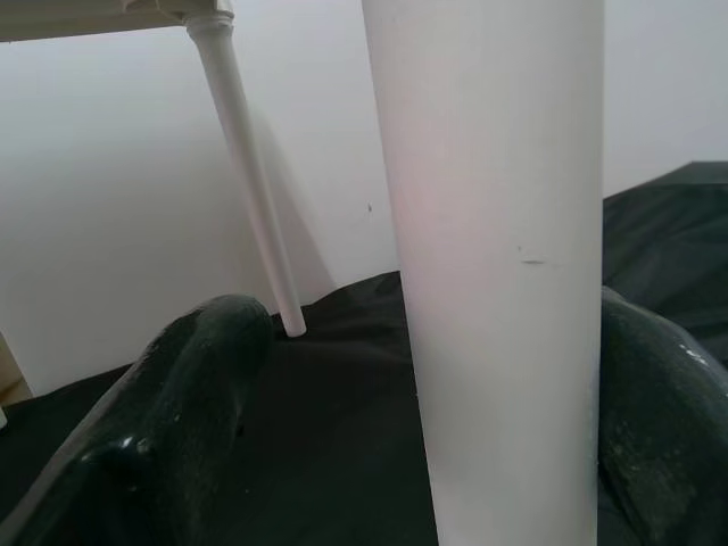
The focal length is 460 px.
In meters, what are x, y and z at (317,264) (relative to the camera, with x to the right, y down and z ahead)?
(-0.063, -0.004, 0.629)

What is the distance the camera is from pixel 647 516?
0.212ft

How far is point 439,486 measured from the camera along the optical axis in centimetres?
8.5

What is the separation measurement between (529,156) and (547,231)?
11 mm

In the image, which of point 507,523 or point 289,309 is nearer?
point 507,523

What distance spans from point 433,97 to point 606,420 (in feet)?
0.19

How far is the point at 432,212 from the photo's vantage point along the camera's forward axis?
2.69 inches

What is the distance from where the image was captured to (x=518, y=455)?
2.87 inches

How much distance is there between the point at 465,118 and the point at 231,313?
0.05 m

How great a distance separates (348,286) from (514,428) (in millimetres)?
519

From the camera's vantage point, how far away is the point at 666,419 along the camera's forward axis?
0.203 feet

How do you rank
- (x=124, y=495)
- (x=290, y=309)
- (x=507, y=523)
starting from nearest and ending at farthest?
(x=124, y=495)
(x=507, y=523)
(x=290, y=309)

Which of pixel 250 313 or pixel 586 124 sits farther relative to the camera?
pixel 250 313

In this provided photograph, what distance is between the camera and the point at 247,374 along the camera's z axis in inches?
3.26

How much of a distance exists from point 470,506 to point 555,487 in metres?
0.01

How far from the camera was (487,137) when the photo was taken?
0.06 meters

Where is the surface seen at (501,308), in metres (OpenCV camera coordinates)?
(0.020, 0.006, 0.067)

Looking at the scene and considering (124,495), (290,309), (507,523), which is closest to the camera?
(124,495)

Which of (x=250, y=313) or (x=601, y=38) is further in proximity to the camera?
(x=250, y=313)

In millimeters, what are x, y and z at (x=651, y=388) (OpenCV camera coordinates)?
(41, 17, 65)

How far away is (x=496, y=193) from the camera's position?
63 mm

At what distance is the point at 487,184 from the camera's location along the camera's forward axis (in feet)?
0.21
